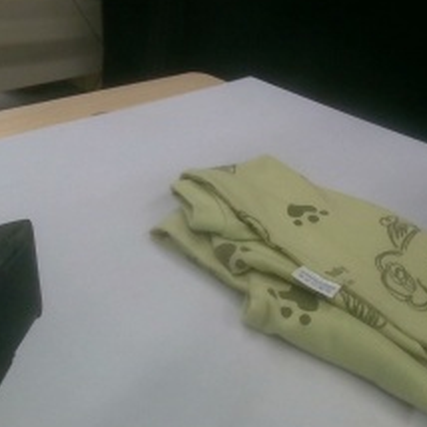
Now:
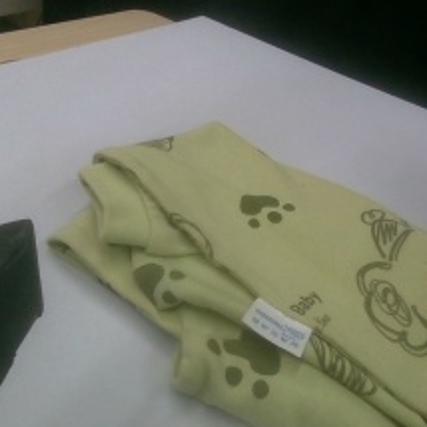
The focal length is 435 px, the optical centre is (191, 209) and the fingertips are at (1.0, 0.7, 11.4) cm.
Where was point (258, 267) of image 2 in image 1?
[302, 248]
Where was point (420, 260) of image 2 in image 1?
[424, 250]
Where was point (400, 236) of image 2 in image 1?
[409, 234]
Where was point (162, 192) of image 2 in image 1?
[232, 198]
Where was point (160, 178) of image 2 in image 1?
[230, 190]
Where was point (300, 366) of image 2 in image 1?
[332, 307]
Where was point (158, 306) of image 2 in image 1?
[232, 271]
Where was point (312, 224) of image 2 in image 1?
[341, 224]
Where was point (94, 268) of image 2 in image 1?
[186, 247]
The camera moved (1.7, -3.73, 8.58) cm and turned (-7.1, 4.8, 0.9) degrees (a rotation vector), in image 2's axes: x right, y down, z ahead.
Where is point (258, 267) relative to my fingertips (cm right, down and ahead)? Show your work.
In image 1: (302, 248)
Lens distortion: small
With the camera's turn undone = (302, 248) rotated by (7.1, -4.8, -0.9) degrees = (264, 192)
Disparity in y = 192 - 267 = -75 px
Pixels from centre = 192 - 209 = -17 px
Depth = (focal length * move down - pixels from centre * move ahead) / disparity = (435 * (-3.73) - (-17) * 8.58) / (-75) = (-1622.55 - (-145.86)) / (-75) = -1476.69 / (-75) = 19.7 cm
Right of the camera = (x - centre x) * depth / focal length = (258 - 191) * 19.7 / 435 = 3.0 cm
Down from the camera = (y - centre y) * depth / focal length = (267 - 209) * 19.7 / 435 = 2.6 cm
Offset = (right, down, depth) - fingertips = (3.0, 2.6, 19.7) - (1.0, 0.7, 11.4) = (2.0, 1.9, 8.3) cm
Between the fingers? no
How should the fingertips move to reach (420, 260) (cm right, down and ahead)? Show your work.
In image 1: (424, 250)
Lens distortion: small
With the camera's turn undone = (424, 250) rotated by (7.1, -4.8, -0.9) degrees = (378, 192)
Disparity in y = 192 - 260 = -68 px
Pixels from centre = 192 - 209 = -17 px
Depth = (focal length * move down - pixels from centre * move ahead) / disparity = (435 * (-3.73) - (-17) * 8.58) / (-68) = (-1622.55 - (-145.86)) / (-68) = -1476.69 / (-68) = 21.7 cm
Right of the camera = (x - centre x) * depth / focal length = (420 - 191) * 21.7 / 435 = 11.4 cm
Down from the camera = (y - centre y) * depth / focal length = (260 - 209) * 21.7 / 435 = 2.5 cm
Offset = (right, down, depth) - fingertips = (11.4, 2.5, 21.7) - (1.0, 0.7, 11.4) = (10.4, 1.8, 10.3) cm
Between the fingers? no
